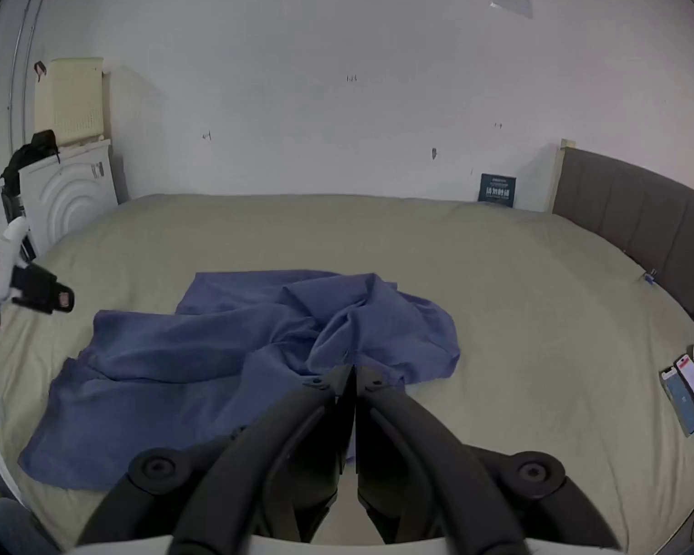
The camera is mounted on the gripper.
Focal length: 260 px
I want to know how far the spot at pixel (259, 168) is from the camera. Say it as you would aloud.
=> ninety-nine centimetres
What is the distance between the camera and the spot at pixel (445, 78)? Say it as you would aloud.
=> seventy-five centimetres
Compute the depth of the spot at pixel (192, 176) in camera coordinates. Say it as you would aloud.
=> one hundred two centimetres
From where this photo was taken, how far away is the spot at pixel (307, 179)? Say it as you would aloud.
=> one hundred one centimetres
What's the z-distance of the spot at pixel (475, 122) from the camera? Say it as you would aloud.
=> eighty-three centimetres
